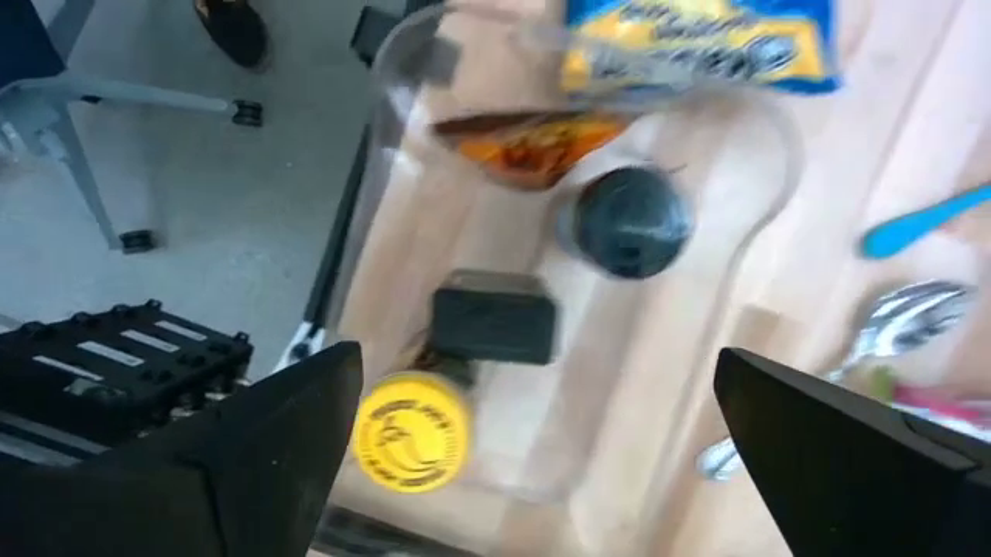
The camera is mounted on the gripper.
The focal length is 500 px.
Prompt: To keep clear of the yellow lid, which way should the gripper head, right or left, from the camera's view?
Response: right

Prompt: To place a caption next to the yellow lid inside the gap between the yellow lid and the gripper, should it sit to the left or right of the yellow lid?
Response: right

